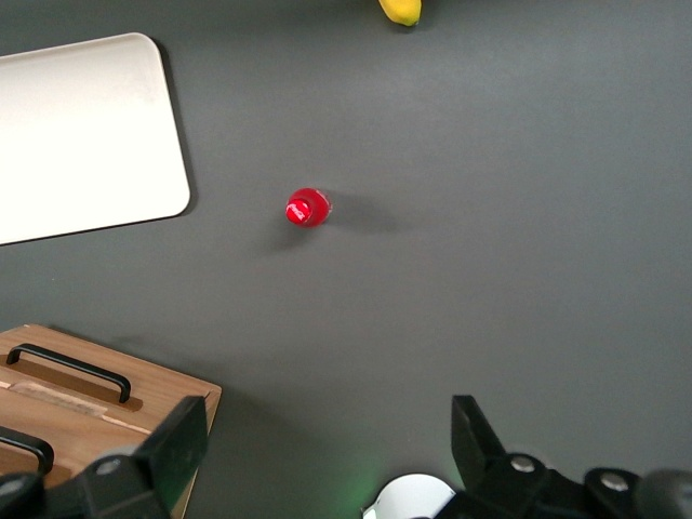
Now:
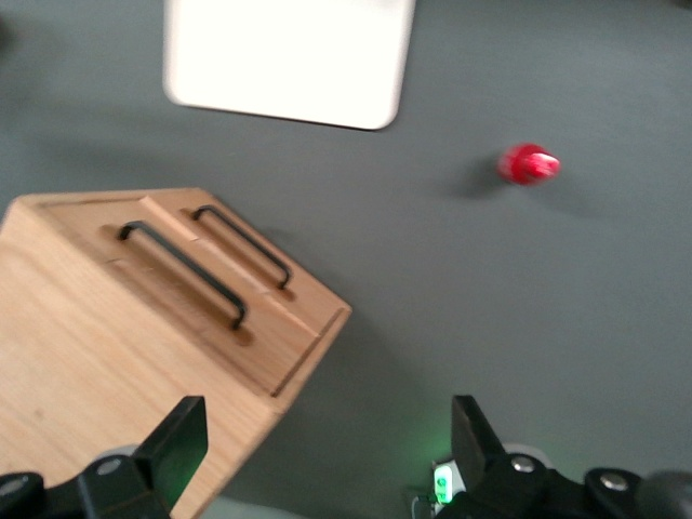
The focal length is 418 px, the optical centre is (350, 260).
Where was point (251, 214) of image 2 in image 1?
[93, 331]
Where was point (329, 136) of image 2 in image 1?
[140, 233]
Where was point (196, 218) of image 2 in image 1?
[15, 361]
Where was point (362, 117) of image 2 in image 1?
[165, 205]
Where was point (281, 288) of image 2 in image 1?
[124, 400]
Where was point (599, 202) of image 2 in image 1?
[404, 214]
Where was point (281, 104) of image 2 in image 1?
[84, 217]
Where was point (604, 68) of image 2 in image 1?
[359, 99]
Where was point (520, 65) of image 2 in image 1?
[287, 117]
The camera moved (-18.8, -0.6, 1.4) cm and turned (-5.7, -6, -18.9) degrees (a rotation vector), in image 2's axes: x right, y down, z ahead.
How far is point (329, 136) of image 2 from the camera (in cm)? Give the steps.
Match in image 1: (140, 233)
Lens distortion: small
Corrected for the turn = (140, 233) rotated by (5.7, 6, 18.9) degrees = (214, 135)
Shift in x = 214 - 329 = -115 px
Pixels from centre = 214 - 350 = -136 px
Depth = (focal length * move right - pixels from centre * move ahead) / shift = (418 * (-18.8) - (-136) * 1.4) / (-115) = (-7858.4 - (-190.4)) / (-115) = -7668 / (-115) = 66.7 cm
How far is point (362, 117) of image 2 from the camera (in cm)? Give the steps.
Match in image 1: (165, 205)
Lens distortion: small
Corrected for the turn = (165, 205) rotated by (5.7, 6, 18.9) degrees = (244, 116)
Shift in x = 244 - 362 = -118 px
Pixels from centre = 244 - 350 = -106 px
Depth = (focal length * move right - pixels from centre * move ahead) / shift = (418 * (-18.8) - (-106) * 1.4) / (-118) = (-7858.4 - (-148.4)) / (-118) = -7710 / (-118) = 65.3 cm
